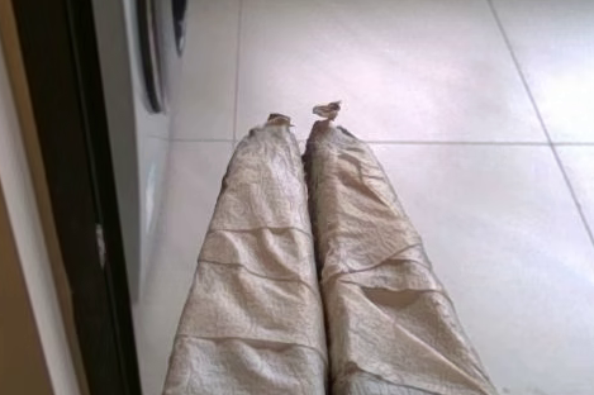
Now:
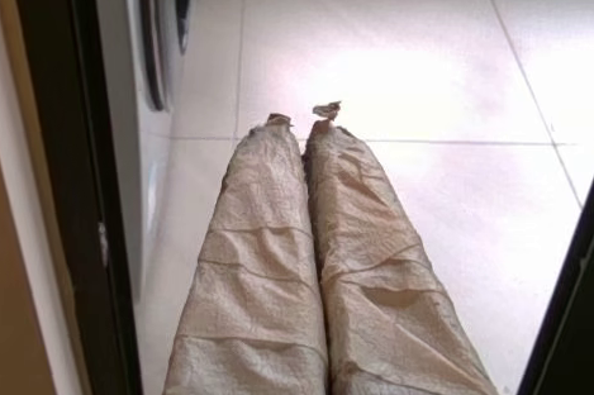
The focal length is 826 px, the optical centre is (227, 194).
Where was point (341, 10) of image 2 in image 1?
[338, 11]
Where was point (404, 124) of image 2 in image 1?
[402, 125]
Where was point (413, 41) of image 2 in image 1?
[410, 41]
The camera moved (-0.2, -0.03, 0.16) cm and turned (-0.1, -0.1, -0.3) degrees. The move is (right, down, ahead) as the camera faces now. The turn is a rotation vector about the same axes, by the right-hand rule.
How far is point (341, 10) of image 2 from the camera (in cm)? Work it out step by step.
In image 1: (338, 11)
Lens distortion: small
With the camera's turn undone = (338, 11) rotated by (0.1, 0.1, 0.3) degrees = (340, 10)
Parallax in x = 340 − 341 = -1 px, too small to triangulate
Depth by eye ≈ 199.1 cm
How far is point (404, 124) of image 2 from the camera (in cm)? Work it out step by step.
In image 1: (402, 125)
Lens distortion: small
With the camera's turn undone = (402, 125) rotated by (0.1, 0.1, 0.3) degrees = (404, 124)
Parallax in x = 404 − 404 = 0 px, too small to triangulate
Depth by eye ≈ 168.0 cm
